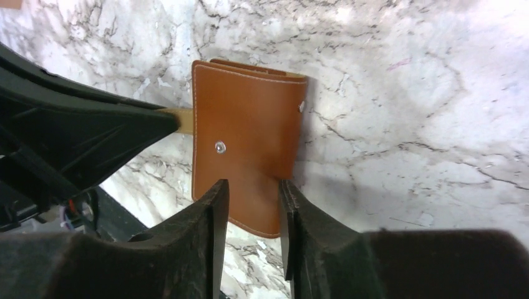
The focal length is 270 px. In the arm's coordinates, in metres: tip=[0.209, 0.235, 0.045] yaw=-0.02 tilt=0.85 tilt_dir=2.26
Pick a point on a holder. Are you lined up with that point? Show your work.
Holder: pixel (247, 149)
Going straight down, the gripper lands at: (270, 176)
Gap right in the picture ≈ -0.015 m
Gap up in the picture ≈ 0.015 m
Picture right, in the arm's axes = (cos(yaw), sin(yaw)) = (cos(-0.02), sin(-0.02)) = (1.000, -0.020)
Picture up, in the arm's axes = (-sin(yaw), cos(yaw)) = (0.020, 1.000)
Move = gap right * picture right + gap up * picture up = -0.015 * (1.000, -0.020) + 0.015 * (0.020, 1.000) = (-0.015, 0.015) m
Goal = tip + move = (0.209, 0.235) + (-0.015, 0.015) = (0.194, 0.250) m
Distance to move = sqrt((-0.015)^2 + 0.015^2) = 0.021 m
Lined up (within 0.02 m)? 0.021 >= 0.02, so no
